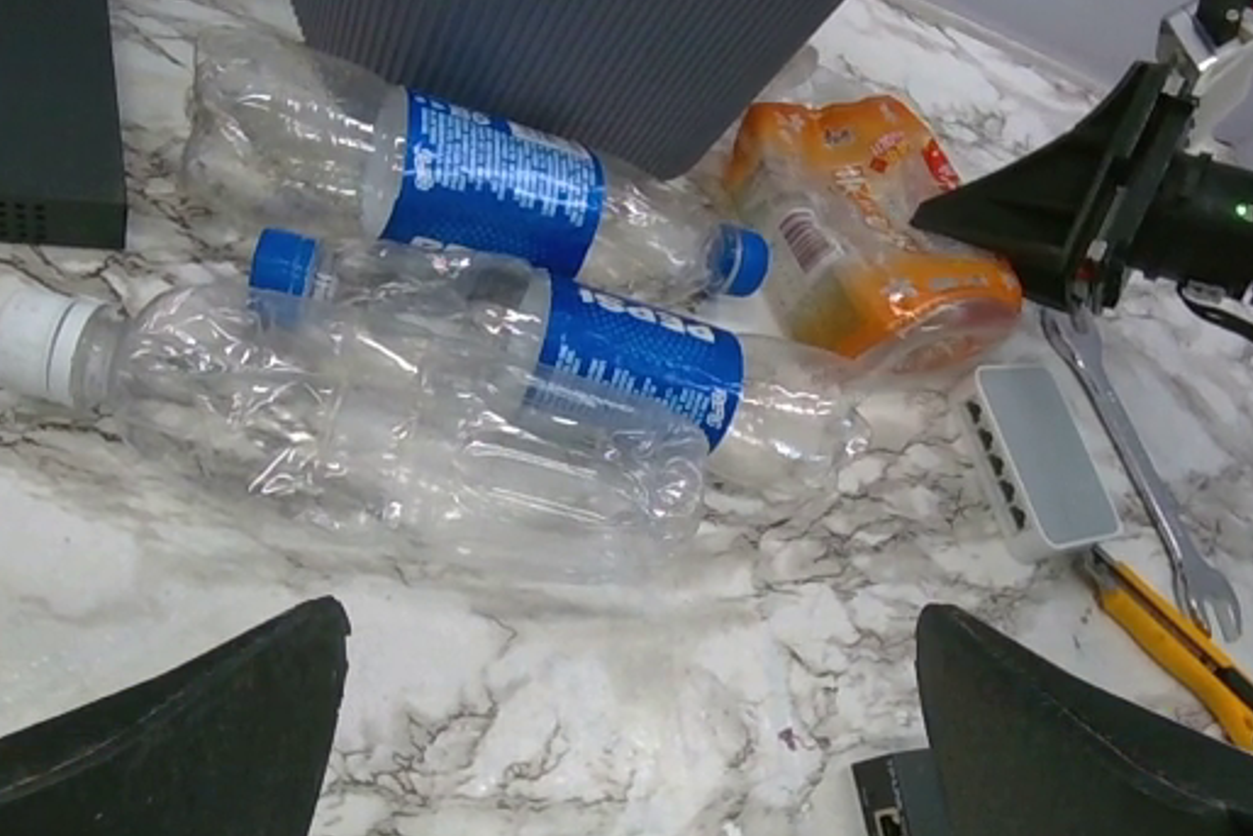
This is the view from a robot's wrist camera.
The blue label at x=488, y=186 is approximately 2 inches in width.
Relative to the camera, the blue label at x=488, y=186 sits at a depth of 13 inches.
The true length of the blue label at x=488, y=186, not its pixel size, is 3 inches.
